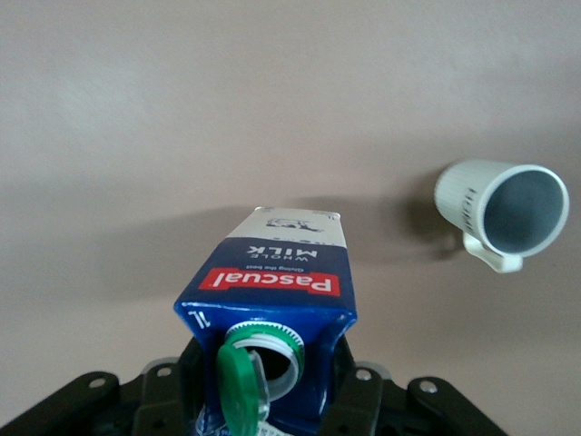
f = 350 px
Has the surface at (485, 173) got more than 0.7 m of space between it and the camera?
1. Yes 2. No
2. No
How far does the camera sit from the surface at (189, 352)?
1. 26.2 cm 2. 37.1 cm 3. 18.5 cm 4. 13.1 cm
4. 13.1 cm
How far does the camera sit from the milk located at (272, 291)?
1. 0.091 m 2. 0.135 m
2. 0.135 m
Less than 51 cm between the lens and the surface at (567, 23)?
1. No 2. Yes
2. Yes
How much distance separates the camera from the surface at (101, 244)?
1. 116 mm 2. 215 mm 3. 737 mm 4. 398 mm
4. 398 mm
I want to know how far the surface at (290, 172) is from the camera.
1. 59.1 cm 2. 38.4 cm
2. 38.4 cm
